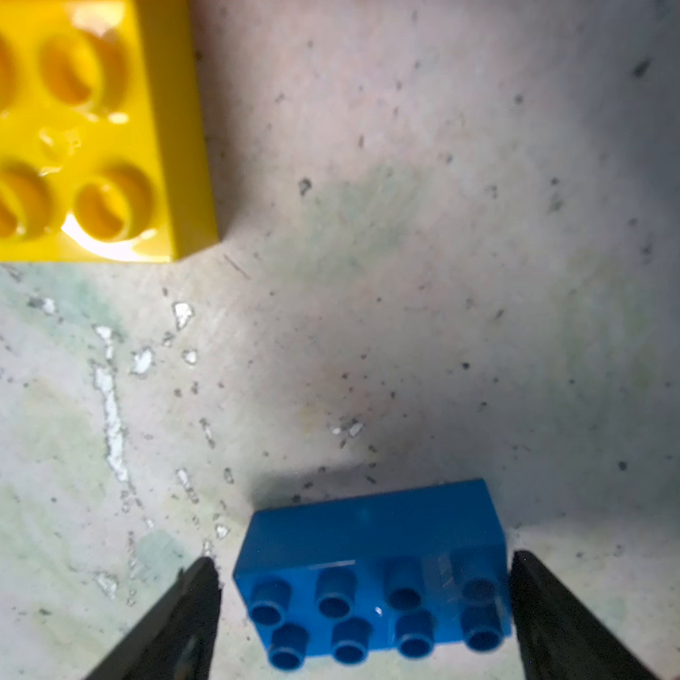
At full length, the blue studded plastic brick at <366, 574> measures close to 0.06 m.
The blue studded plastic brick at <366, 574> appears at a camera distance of 0.09 m.
